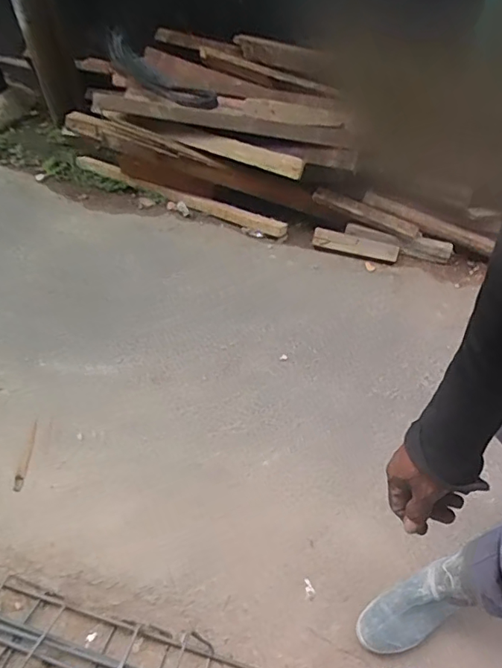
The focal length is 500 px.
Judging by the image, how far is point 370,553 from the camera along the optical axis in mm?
974

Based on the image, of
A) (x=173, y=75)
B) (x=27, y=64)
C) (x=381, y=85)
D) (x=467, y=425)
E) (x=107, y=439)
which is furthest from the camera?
(x=27, y=64)

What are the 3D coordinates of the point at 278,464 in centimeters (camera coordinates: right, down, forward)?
(6.5, 29.6, 110.9)

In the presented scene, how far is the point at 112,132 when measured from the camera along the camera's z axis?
1.697m

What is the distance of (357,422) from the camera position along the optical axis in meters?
1.174

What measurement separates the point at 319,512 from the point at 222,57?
55.26 inches

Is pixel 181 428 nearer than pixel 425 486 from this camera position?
No

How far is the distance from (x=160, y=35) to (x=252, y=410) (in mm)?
1289

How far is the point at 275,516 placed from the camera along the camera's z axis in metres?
1.032

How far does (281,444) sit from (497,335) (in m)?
0.774

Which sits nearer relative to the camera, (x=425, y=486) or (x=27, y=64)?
(x=425, y=486)

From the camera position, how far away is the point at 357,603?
913mm

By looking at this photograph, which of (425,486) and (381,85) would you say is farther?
(381,85)

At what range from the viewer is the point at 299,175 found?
151.7 centimetres

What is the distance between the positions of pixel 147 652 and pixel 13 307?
101.2cm

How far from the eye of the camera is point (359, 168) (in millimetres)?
1487

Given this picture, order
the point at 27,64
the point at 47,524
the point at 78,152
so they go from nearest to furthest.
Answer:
the point at 47,524 < the point at 78,152 < the point at 27,64

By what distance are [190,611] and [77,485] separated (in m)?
0.372

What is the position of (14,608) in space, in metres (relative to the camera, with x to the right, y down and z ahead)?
(-0.442, 0.519, 0.941)

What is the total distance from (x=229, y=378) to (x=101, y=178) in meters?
0.968

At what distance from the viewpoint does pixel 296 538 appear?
3.292ft

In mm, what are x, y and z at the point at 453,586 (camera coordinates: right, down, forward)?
(320, 399, 738)

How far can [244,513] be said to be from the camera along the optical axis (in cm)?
104.0
